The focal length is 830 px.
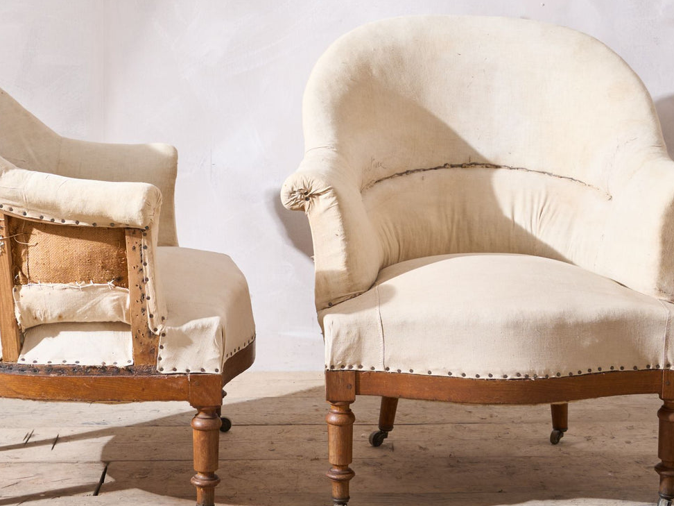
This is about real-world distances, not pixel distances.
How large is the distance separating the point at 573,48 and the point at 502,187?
14.7 inches

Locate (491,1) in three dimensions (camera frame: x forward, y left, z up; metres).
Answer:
(2.42, -0.45, 0.73)

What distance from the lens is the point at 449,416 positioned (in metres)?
2.15

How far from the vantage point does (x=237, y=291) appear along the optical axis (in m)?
1.71

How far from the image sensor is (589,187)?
1950 mm

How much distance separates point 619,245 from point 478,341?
0.45 meters

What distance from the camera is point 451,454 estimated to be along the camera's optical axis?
1.93m

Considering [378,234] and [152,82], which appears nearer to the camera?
[378,234]

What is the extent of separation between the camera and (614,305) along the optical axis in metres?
1.55

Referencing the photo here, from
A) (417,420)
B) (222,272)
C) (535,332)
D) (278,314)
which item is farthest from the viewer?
(278,314)

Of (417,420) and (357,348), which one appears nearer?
(357,348)

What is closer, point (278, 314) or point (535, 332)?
point (535, 332)

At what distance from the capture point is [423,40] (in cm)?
203

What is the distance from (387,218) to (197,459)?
73cm

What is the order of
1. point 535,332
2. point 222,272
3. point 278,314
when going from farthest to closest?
point 278,314, point 222,272, point 535,332

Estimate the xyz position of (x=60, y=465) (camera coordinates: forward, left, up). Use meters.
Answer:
(1.82, 0.62, -0.47)

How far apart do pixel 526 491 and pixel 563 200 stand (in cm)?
67

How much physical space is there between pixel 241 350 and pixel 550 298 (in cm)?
62

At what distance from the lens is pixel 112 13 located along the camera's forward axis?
238cm

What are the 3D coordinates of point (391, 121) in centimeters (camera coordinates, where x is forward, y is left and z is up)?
(199, -13, 32)

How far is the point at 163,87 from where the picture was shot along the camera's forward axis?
242cm

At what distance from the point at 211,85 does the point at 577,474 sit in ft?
4.77

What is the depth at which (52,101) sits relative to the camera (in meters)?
2.39
